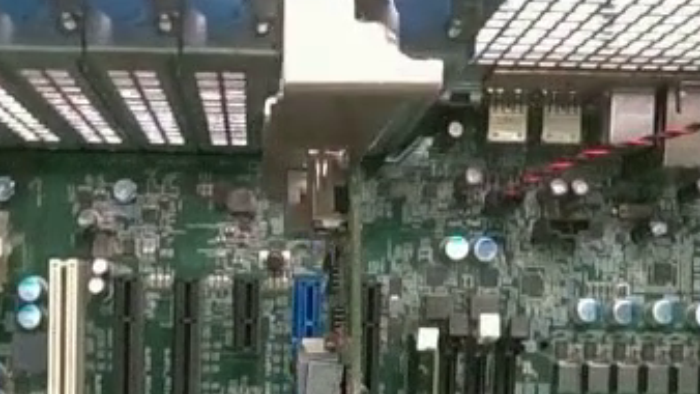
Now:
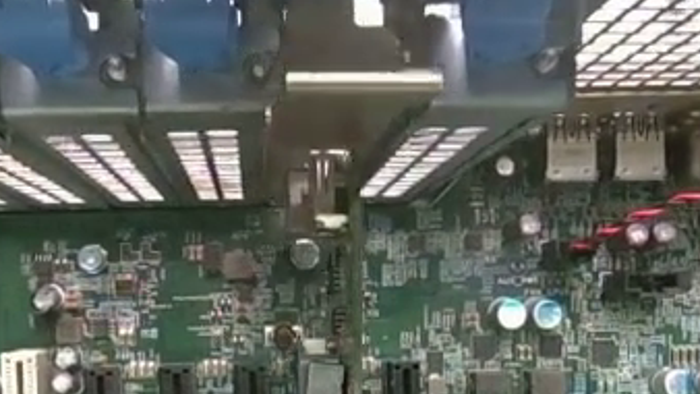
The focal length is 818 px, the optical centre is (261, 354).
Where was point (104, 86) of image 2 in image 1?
[156, 33]
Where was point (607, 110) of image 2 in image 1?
[536, 88]
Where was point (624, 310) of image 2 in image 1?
[549, 250]
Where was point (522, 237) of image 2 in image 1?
[468, 187]
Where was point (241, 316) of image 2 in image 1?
[241, 242]
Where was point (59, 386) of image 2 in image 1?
[93, 288]
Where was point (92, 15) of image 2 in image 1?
out of view
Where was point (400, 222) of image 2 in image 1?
[372, 172]
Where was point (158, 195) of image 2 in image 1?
[180, 138]
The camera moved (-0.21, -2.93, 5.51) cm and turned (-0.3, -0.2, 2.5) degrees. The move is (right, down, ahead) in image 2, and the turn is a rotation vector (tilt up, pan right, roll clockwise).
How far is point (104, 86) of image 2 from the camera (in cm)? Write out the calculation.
In image 1: (156, 33)
Lens distortion: small
Corrected for the turn = (156, 33) rotated by (0.3, 0.2, -2.5) degrees = (145, 33)
Disparity in y = 33 - 86 = -53 px
Pixels from centre = 33 - 354 = -321 px
Depth = (focal length × move down - pixels from centre × move ahead) / disparity = (818 × (-2.93) - (-321) × 5.51) / (-53) = (-2396.74 - (-1768.71)) / (-53) = -628.03 / (-53) = 11.8 cm
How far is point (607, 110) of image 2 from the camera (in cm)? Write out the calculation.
In image 1: (536, 88)
Lens distortion: small
Corrected for the turn = (536, 88) rotated by (0.3, 0.2, -2.5) degrees = (528, 71)
Disparity in x = 528 - 607 = -79 px
Pixels from centre = 528 - 261 = 267 px
Depth = (focal length × move right - pixels from centre × move ahead) / disparity = (818 × (-0.21) - 267 × 5.51) / (-79) = (-171.78 - 1471.17) / (-79) = -1642.95 / (-79) = 20.8 cm
